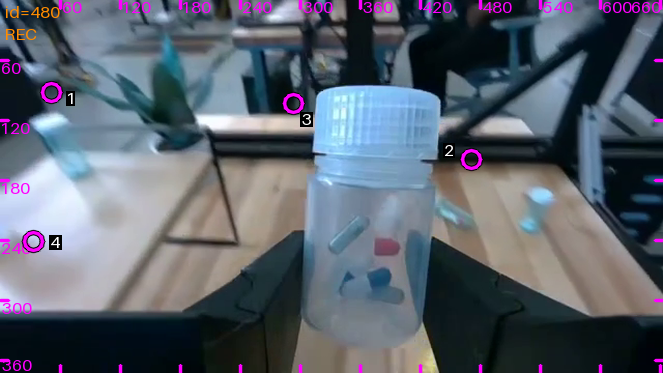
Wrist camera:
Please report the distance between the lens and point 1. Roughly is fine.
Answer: 3299 millimeters.
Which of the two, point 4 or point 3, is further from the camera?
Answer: Point 3.
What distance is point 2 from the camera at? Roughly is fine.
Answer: 605 millimeters.
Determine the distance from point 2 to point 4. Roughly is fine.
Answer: 606 millimeters.
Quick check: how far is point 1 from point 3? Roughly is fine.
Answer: 2665 millimeters.
